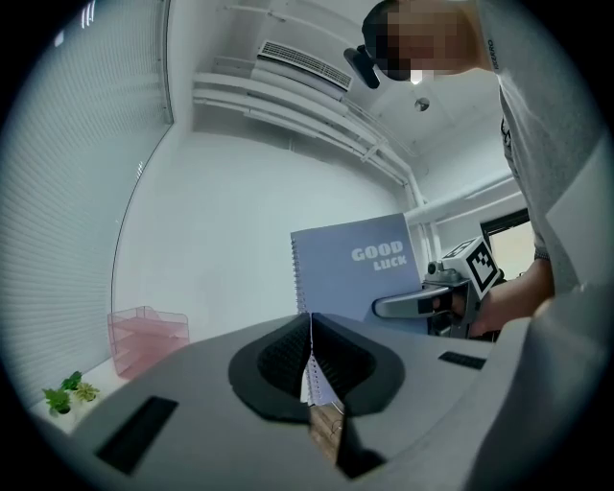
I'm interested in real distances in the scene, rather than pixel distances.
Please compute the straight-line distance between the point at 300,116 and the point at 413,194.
approximately 171.5 cm
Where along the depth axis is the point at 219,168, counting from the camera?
approximately 105.5 cm
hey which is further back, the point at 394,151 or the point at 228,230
the point at 394,151
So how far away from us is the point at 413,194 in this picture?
approximately 167.9 cm
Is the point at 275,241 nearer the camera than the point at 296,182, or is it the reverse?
the point at 275,241
